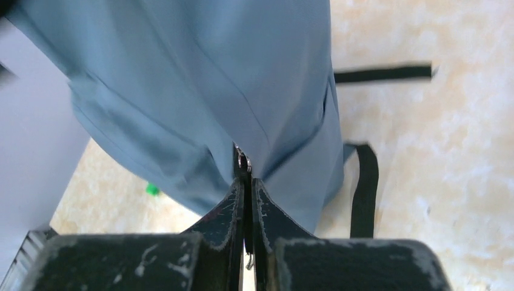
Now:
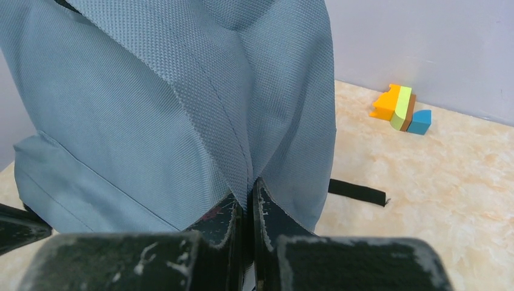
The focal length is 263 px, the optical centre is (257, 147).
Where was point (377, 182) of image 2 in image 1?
[424, 55]
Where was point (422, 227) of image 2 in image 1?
[490, 91]
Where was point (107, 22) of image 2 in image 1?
out of view
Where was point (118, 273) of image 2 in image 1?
on the gripper
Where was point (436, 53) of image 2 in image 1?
out of view
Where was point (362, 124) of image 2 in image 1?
out of view
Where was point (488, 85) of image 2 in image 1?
out of view
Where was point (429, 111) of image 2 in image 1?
out of view
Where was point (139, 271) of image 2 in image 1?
on the gripper
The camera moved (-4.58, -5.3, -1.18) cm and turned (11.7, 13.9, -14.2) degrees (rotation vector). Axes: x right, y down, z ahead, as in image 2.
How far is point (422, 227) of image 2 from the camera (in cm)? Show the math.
Same point in image 1: (490, 91)
Lens distortion: small
Without the rotation = (490, 91) rotated by (-11.7, -13.9, 14.2) degrees = (394, 192)
Shift in y = 192 - 227 = -35 px
Pixels from centre = 192 - 147 = 45 px
Depth = (focal length · move down - pixels from centre · move ahead) / shift = (263 · (-5.3) - 45 · (-1.18)) / (-35) = (-1393.9 - (-53.1)) / (-35) = -1340.8 / (-35) = 38.3 cm
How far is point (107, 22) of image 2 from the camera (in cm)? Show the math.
Same point in image 1: out of view, so can't triangulate
Depth ≈ 8.2 cm
